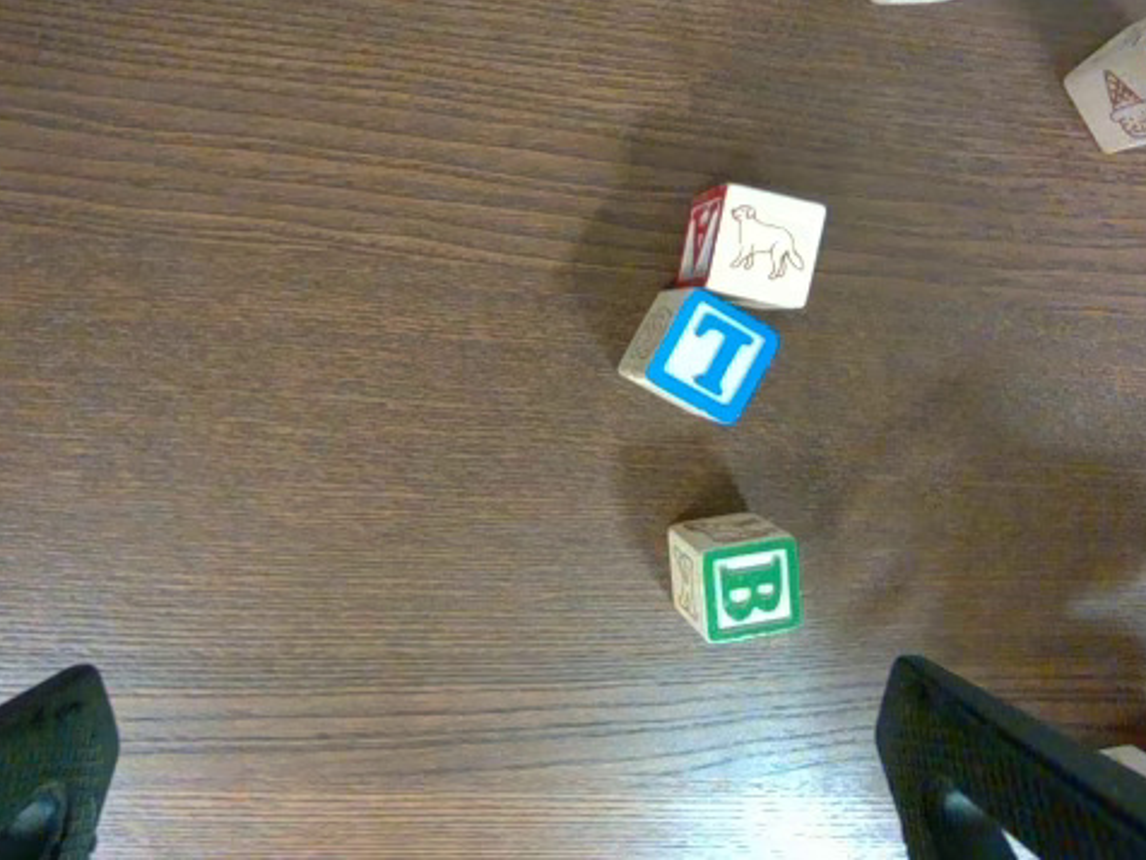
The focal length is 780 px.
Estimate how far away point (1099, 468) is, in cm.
27.6
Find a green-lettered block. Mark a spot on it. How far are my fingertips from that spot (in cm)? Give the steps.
Where the fingertips would meet: at (496, 705), depth ≈ 9.5 cm
Green-lettered block: at (733, 550), depth ≈ 23.2 cm
Ahead = object depth - fingertip depth = 23.2 - 9.5 = 13.7 cm
Right of the fingertips ≈ 6.9 cm
Down from the fingertips ≈ 0.3 cm
Distance = √(ahead² + right² + down²) = √(13.7² + 6.9² + 0.3²) = 15.3 cm
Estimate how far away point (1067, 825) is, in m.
0.065
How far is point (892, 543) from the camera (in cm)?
27.0
